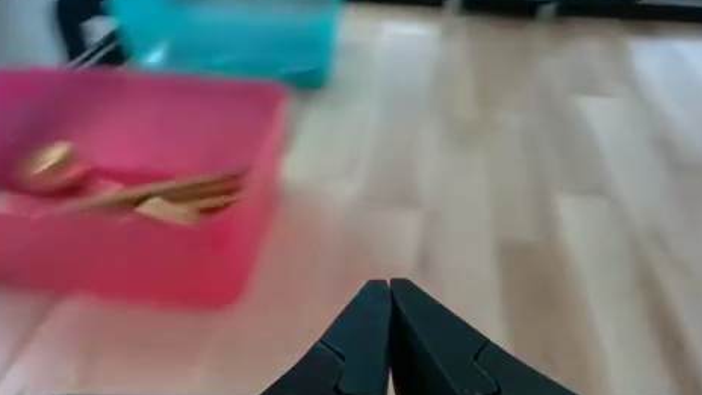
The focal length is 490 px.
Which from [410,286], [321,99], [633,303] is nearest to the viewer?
[410,286]

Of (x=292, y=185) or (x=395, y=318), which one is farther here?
(x=292, y=185)

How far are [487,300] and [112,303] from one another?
7.48 inches

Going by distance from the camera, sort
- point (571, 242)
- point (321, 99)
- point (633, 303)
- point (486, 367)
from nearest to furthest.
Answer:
point (486, 367), point (633, 303), point (571, 242), point (321, 99)

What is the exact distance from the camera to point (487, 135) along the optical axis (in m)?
0.373

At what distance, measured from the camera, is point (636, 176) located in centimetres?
33.6

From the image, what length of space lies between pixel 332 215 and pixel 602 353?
0.161 meters

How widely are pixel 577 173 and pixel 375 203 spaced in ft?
0.474

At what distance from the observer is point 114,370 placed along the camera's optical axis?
0.214 metres

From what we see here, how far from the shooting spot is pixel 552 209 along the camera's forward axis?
30.7cm

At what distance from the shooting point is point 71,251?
0.705 ft

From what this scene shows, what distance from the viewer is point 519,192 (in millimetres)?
320

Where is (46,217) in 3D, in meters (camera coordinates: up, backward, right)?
(-0.008, -0.200, -0.126)

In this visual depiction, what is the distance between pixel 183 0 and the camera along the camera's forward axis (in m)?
0.492

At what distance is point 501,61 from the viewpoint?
1.569 feet

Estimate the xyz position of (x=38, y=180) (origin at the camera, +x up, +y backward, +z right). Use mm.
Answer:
(10, -297, -191)

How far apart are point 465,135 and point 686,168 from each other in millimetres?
155

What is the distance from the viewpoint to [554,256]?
0.275m

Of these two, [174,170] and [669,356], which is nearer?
[669,356]

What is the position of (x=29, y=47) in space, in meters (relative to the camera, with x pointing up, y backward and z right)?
(0.767, -2.510, -1.646)

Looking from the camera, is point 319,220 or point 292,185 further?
point 292,185

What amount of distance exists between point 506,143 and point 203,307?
0.245 metres
